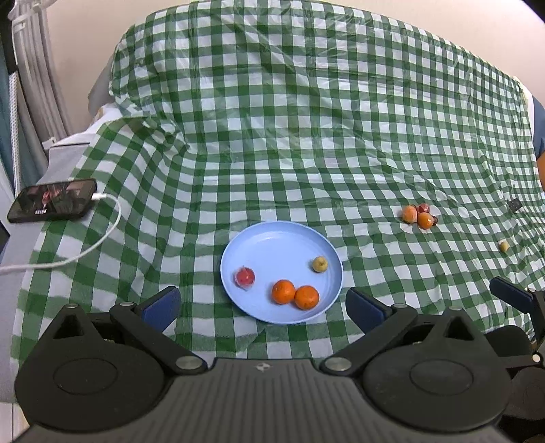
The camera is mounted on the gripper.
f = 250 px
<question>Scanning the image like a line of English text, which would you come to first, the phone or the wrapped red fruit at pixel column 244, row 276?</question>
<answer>the phone</answer>
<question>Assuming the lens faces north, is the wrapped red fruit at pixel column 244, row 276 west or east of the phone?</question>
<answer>east</answer>
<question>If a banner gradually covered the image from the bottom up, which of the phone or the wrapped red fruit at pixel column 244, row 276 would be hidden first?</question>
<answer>the wrapped red fruit</answer>
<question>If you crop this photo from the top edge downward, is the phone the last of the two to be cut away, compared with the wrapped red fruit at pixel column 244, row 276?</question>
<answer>no</answer>
